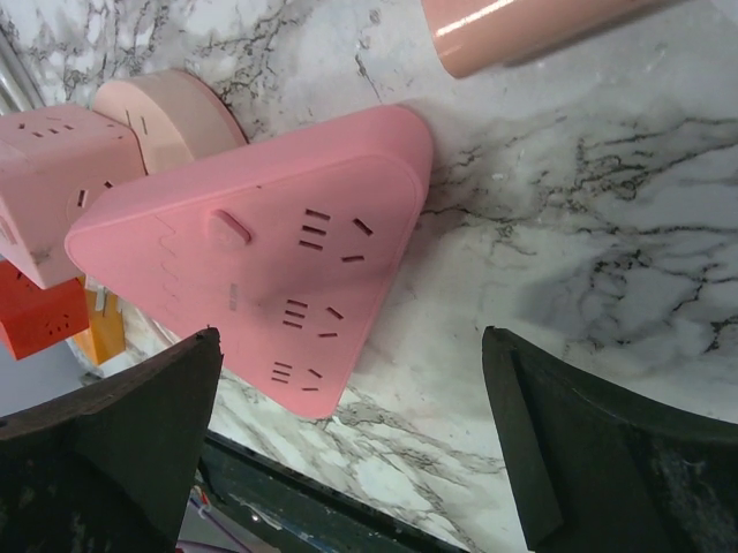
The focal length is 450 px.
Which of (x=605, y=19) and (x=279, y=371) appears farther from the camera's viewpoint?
(x=279, y=371)

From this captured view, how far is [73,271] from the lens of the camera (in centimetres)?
20.4

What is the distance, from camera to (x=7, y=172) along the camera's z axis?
0.563 feet

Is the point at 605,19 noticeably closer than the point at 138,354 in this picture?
Yes

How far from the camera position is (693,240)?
114 millimetres

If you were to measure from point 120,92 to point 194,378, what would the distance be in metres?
0.145

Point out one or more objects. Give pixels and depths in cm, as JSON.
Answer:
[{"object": "pink triangular power strip", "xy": [255, 265], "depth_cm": 15.5}]

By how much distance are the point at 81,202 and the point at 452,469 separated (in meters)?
0.213

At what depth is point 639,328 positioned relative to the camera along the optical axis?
133 millimetres

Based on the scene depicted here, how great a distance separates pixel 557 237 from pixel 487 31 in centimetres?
6.5

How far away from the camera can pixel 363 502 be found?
0.987 feet

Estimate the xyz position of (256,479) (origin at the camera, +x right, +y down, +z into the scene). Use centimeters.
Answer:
(-11.0, 18.9, 42.4)

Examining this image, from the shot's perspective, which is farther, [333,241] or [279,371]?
[279,371]

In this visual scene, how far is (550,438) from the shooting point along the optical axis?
95 mm

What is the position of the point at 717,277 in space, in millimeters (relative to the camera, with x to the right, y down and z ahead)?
(88, -1, 114)

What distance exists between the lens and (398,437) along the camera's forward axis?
239 mm

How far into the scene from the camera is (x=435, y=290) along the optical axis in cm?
17.6

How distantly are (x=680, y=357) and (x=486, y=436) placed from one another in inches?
3.56
